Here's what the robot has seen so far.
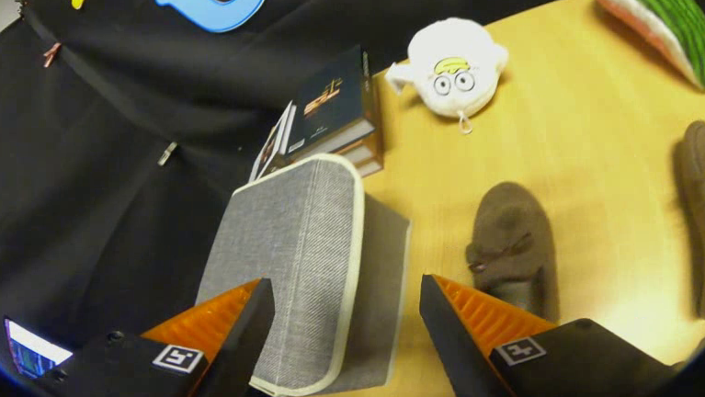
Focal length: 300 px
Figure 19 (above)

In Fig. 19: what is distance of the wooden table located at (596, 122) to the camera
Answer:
11.1 in.
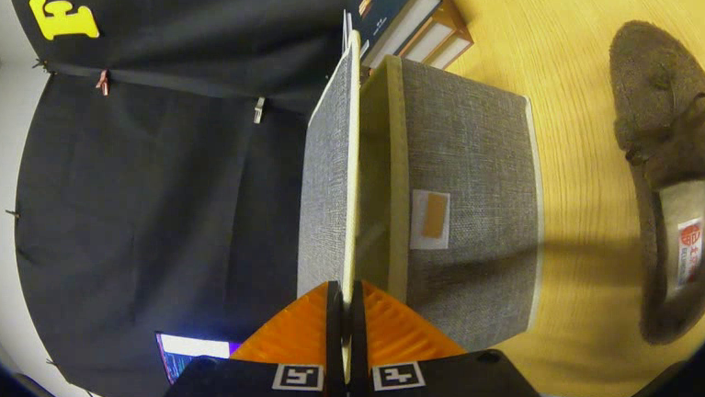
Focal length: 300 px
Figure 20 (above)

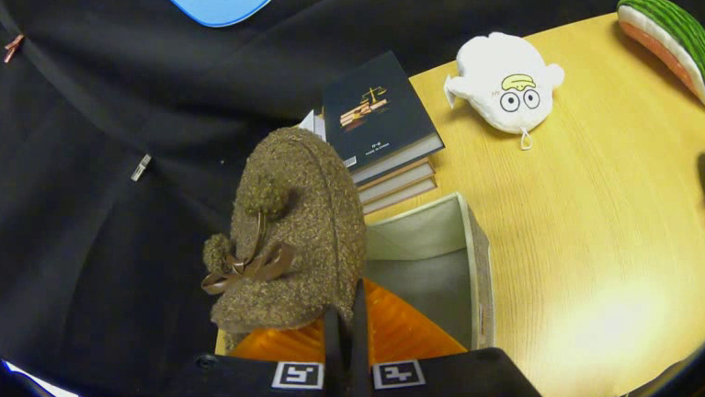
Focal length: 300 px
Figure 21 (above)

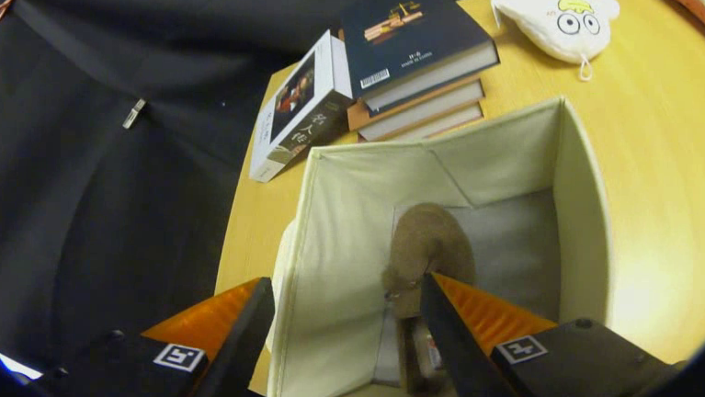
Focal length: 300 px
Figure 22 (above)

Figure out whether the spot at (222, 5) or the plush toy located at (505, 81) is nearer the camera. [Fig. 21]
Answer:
The plush toy located at (505, 81).
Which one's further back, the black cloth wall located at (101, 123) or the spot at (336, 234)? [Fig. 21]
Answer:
The black cloth wall located at (101, 123).
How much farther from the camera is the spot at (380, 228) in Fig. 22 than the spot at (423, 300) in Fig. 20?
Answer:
5.3 in.
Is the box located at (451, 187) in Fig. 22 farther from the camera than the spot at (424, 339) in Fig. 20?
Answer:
Yep.
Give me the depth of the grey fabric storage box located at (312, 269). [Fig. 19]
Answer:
9.8 in.
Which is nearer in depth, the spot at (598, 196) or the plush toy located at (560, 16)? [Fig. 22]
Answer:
The spot at (598, 196).
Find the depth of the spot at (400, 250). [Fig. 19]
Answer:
15.0 in.
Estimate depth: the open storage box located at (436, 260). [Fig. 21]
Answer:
15.6 in.
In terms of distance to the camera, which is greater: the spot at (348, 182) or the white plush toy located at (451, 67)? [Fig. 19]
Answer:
The white plush toy located at (451, 67).
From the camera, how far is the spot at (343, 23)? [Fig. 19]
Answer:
25.1 in.
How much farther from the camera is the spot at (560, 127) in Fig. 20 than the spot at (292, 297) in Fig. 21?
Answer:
4.8 in.
